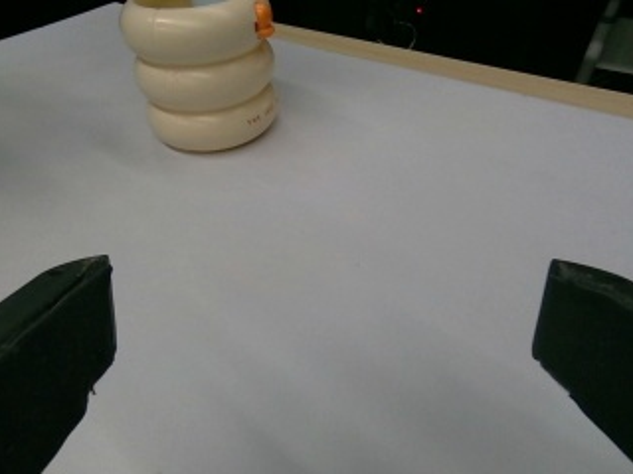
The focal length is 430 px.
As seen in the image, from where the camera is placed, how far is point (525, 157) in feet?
0.993

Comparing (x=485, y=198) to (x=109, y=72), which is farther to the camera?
(x=109, y=72)

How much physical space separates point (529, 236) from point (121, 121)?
321mm

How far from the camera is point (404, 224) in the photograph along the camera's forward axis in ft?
0.834

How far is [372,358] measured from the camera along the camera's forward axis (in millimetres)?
190

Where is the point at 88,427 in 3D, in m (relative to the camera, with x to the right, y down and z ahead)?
(-0.094, 0.078, 0.168)

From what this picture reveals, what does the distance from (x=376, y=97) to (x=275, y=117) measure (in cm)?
9.6

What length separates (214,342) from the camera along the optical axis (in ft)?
0.648

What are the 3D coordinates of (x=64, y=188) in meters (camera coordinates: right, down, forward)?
(-0.179, -0.034, 0.290)

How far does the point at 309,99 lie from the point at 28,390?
0.349 m

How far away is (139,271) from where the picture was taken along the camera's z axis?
230 mm

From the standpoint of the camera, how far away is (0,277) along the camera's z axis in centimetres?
22.9

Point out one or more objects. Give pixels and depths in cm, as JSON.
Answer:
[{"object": "cream holder", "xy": [202, 83], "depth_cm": 27.8}]

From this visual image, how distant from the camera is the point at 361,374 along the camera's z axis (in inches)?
7.29

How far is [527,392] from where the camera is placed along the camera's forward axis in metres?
0.178

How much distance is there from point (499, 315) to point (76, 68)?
484mm

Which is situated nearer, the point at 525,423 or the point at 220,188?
the point at 525,423

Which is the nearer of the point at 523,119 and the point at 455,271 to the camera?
the point at 455,271
